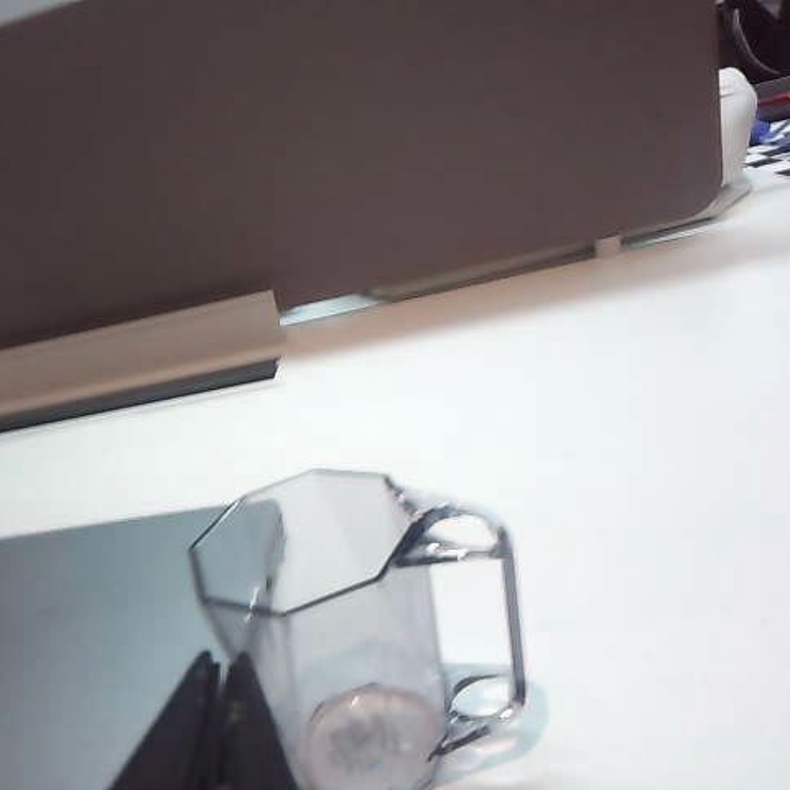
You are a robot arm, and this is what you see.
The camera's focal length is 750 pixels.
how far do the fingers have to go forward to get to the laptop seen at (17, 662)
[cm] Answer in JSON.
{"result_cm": 17.9}
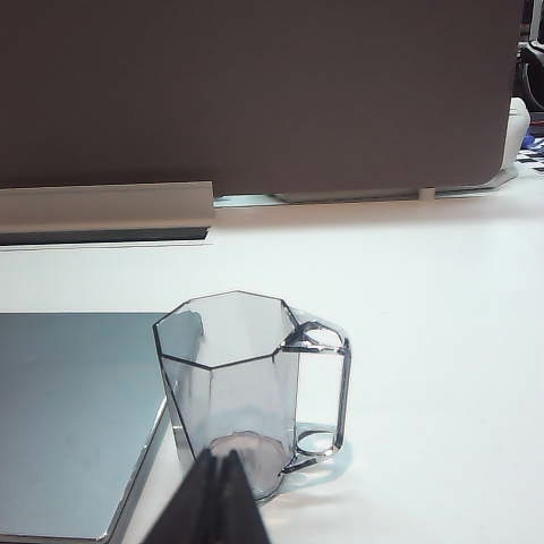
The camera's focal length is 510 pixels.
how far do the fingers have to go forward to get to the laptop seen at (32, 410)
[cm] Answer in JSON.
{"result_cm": 18.7}
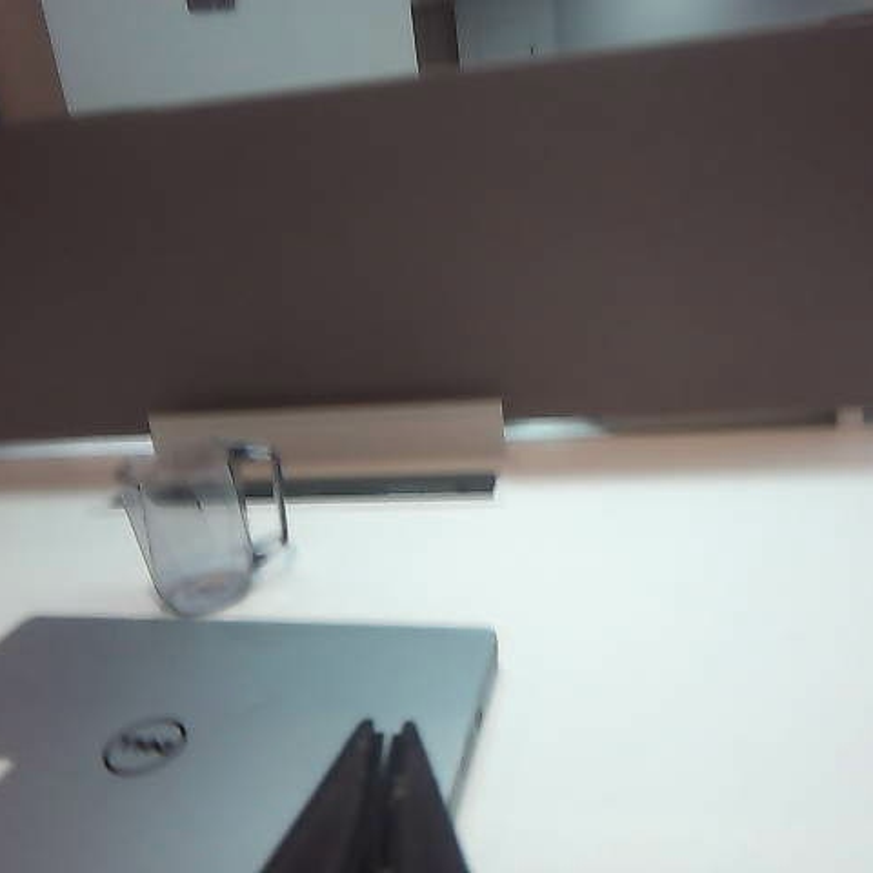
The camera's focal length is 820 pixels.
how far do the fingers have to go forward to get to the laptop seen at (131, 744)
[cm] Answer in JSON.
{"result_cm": 21.3}
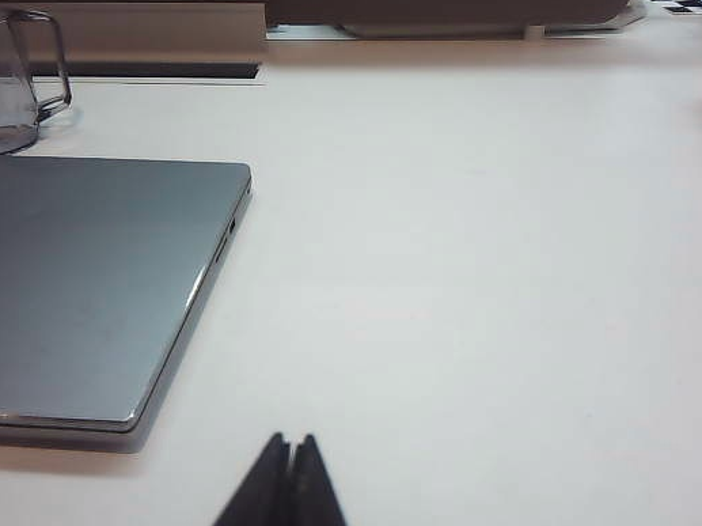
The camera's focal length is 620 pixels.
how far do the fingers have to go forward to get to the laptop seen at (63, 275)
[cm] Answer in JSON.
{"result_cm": 20.5}
